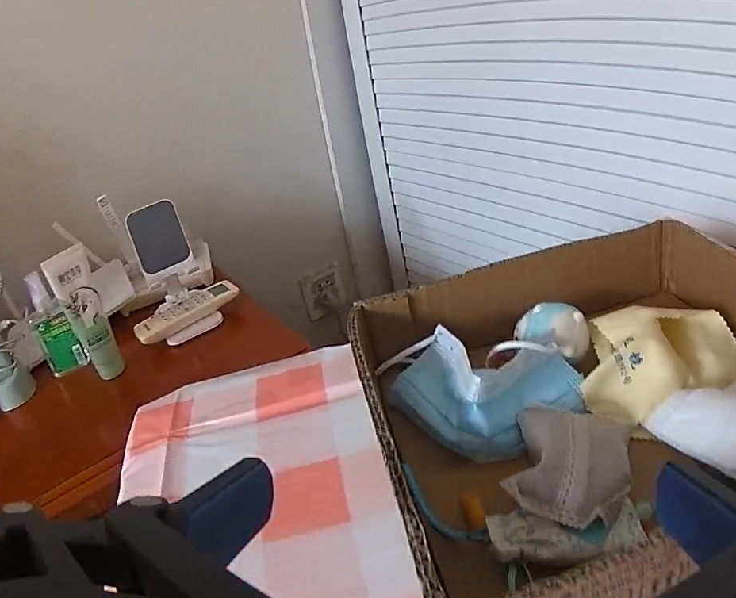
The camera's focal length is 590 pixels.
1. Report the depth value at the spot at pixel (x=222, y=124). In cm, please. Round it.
91 centimetres
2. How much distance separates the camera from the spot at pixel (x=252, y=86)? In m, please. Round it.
0.92 metres
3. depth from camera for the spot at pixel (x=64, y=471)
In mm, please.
515 millimetres
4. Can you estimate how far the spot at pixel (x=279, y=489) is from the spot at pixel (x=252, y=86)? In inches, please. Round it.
29 inches
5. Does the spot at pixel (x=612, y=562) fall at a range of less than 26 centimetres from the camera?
yes
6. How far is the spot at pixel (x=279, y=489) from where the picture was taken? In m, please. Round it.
0.36 metres
